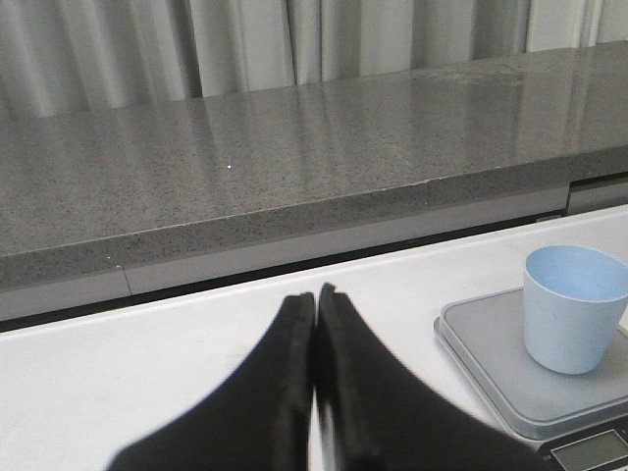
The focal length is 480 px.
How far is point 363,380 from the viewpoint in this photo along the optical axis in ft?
0.254

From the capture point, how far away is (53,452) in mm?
403

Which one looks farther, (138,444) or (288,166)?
(288,166)

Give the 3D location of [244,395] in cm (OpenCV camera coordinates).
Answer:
(-1.1, 2.7, 7.3)

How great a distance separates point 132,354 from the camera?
19.67 inches

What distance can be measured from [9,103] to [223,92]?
0.442m

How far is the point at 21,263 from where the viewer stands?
20.42 inches

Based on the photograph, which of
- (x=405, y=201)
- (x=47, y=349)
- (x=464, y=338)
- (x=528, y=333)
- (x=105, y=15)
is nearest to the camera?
(x=528, y=333)

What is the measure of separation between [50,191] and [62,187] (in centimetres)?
1.6

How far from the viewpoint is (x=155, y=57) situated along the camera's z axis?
3.405ft

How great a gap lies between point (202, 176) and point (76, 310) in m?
0.229

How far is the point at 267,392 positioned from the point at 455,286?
518mm

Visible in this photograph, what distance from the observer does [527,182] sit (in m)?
0.626

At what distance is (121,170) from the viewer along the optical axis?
71.3 centimetres

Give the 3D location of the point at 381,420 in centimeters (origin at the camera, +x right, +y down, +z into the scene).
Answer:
(0.9, 2.8, 6.6)

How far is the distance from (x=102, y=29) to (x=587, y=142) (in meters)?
0.887

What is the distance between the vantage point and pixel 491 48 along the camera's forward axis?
1.239 metres

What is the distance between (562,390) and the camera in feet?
1.235

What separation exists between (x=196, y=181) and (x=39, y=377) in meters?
0.291

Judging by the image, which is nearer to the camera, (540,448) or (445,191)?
(540,448)

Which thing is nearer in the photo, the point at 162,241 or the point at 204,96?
the point at 162,241

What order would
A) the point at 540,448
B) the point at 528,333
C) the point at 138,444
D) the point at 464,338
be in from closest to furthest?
the point at 138,444 → the point at 540,448 → the point at 528,333 → the point at 464,338

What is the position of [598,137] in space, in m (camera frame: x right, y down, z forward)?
(0.388, -0.104, 0.666)
